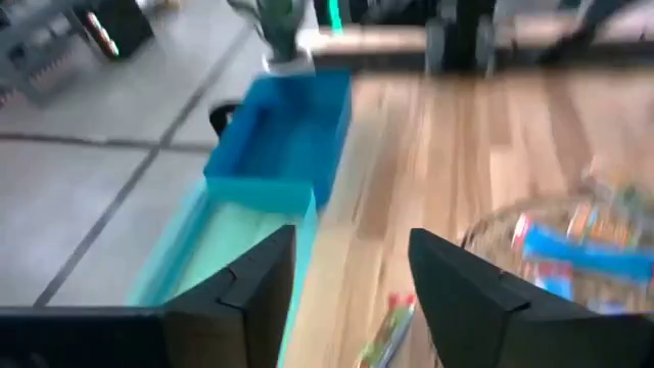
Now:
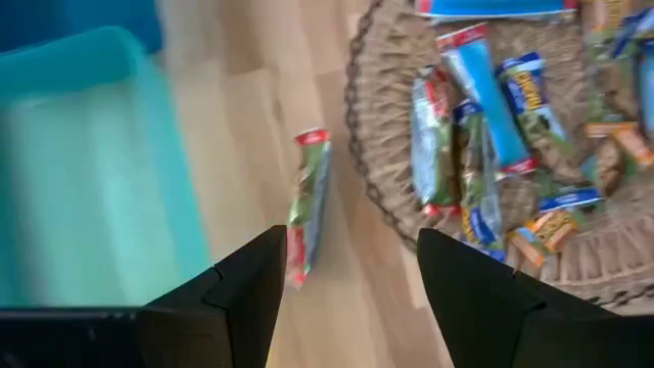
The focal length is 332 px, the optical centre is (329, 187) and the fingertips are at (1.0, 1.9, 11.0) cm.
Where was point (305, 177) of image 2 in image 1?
[386, 325]
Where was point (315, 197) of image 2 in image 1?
[388, 345]
